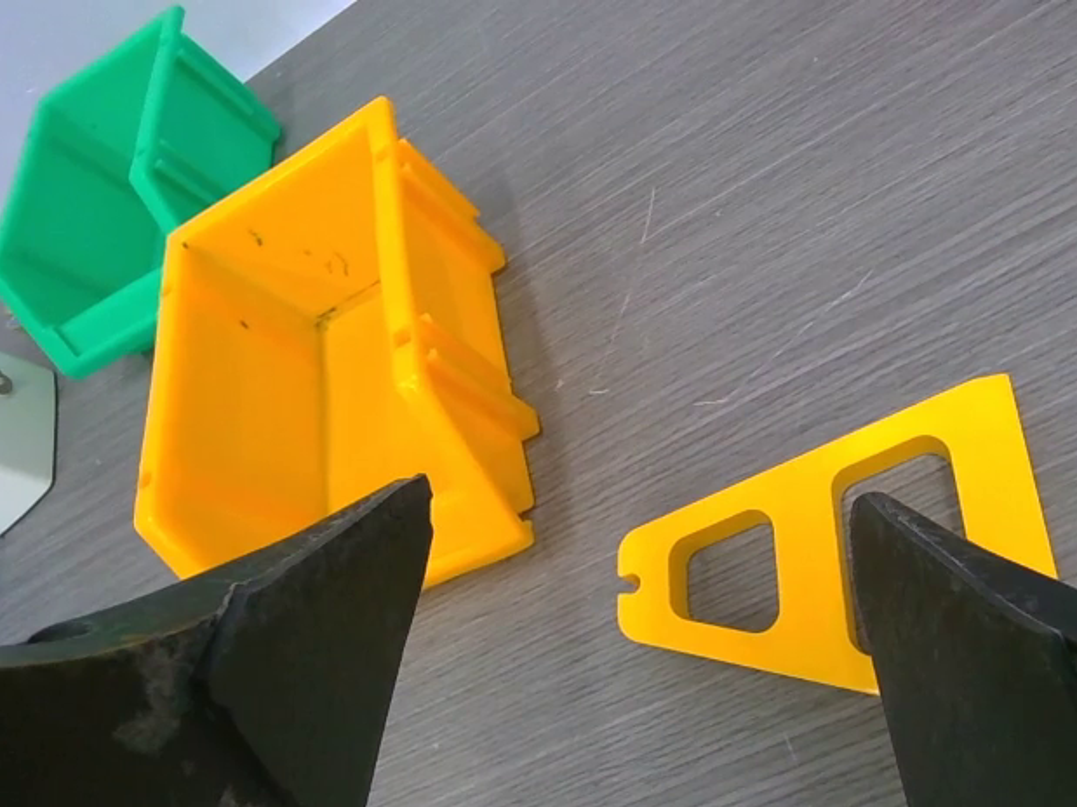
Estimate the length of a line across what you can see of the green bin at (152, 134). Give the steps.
Real span ≈ 18.1 cm
Edge pixels: (26, 328), (207, 54)
Span in the image = √((207 − 26)² + (328 − 54)²) = 328 px
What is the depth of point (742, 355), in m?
0.27
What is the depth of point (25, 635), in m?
0.38
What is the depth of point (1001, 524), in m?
0.20
